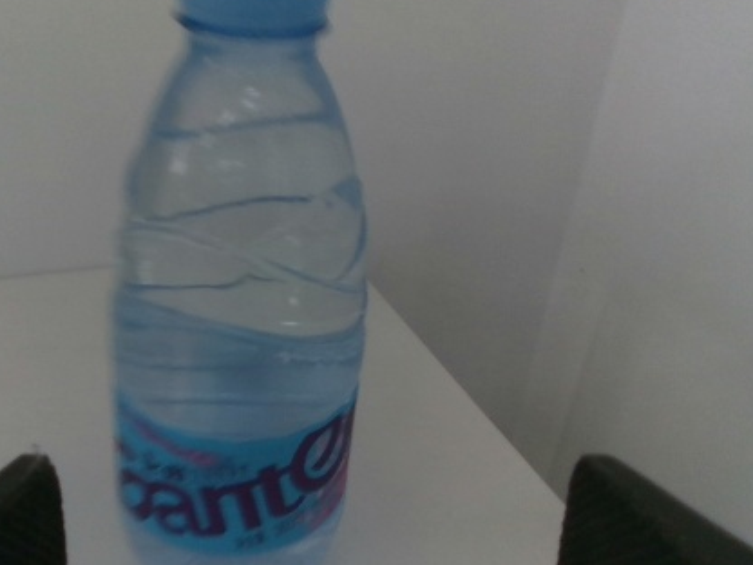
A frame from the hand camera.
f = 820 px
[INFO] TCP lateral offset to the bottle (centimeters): 2.4 to the left
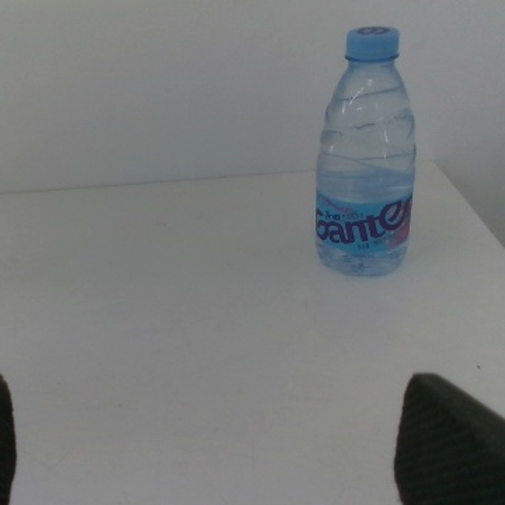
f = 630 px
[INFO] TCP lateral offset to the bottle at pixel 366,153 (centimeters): 11.6 to the right
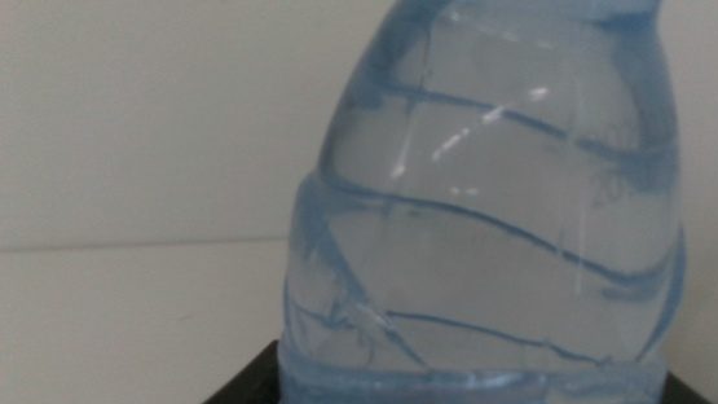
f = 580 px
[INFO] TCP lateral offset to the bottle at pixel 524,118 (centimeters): 4.2 to the right
